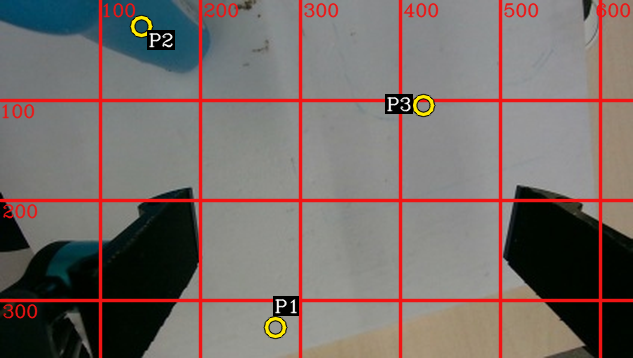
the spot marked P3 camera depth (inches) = 10.9
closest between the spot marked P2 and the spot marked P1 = spot marked P2
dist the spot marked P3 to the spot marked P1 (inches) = 9.7
